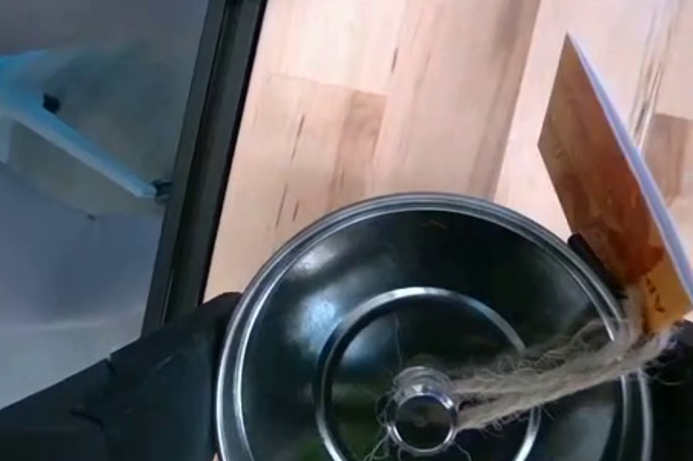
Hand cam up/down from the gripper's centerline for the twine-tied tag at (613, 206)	up
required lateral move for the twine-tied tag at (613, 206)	right
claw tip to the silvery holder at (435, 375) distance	2.4 cm
